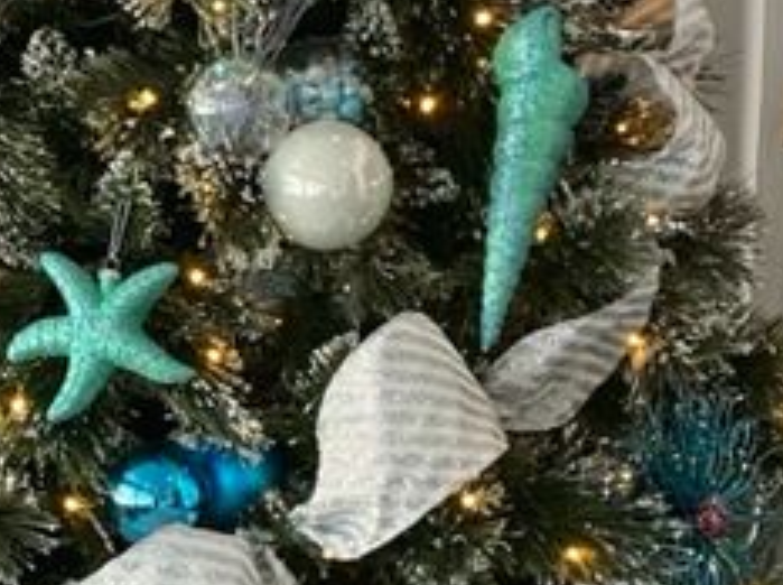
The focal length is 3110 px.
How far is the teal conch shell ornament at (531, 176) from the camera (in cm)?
150.0
